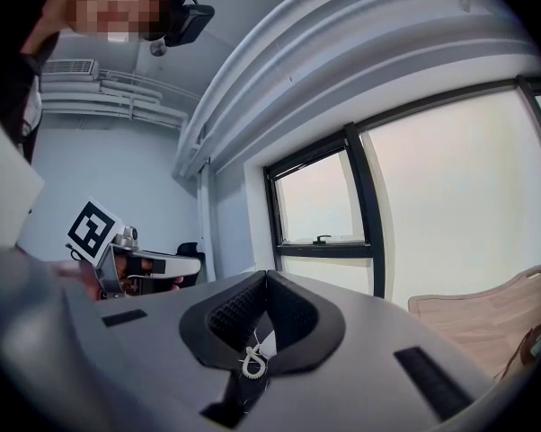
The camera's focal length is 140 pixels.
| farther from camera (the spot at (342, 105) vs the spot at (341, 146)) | the spot at (341, 146) |
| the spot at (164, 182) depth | 1544mm |
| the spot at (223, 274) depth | 1699mm |
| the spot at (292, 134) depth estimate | 879mm |
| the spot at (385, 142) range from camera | 698mm |
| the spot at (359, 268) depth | 873mm |
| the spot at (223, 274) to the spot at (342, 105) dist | 2087mm |
